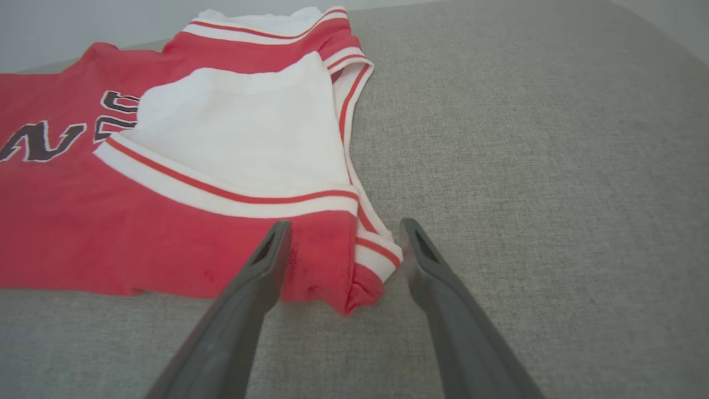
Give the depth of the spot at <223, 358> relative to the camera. 6.0 cm
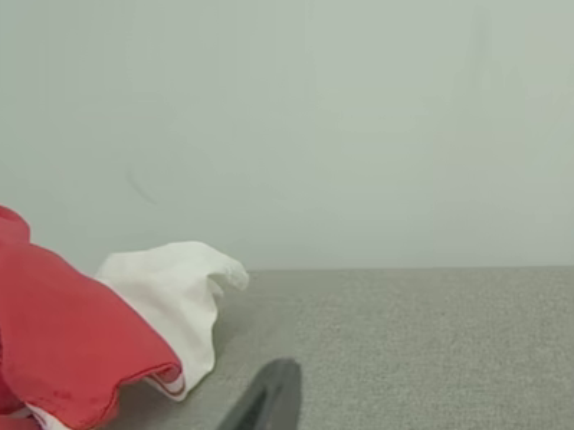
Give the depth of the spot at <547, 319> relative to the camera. 36.9 cm
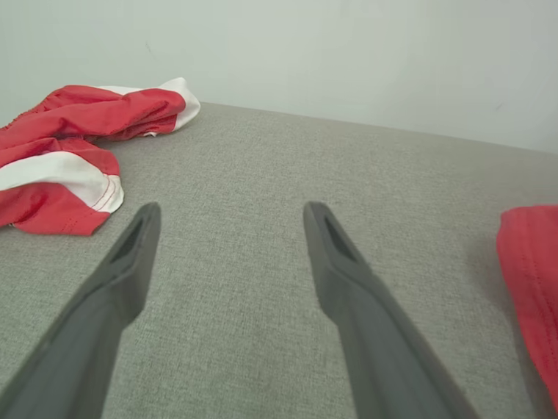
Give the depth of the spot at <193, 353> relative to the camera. 18.7 cm
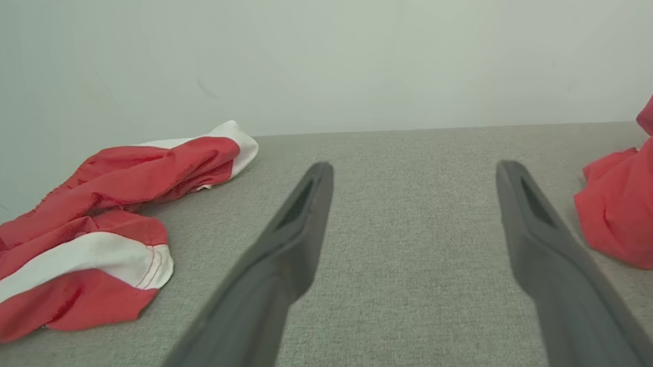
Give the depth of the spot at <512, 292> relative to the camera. 24.2 cm
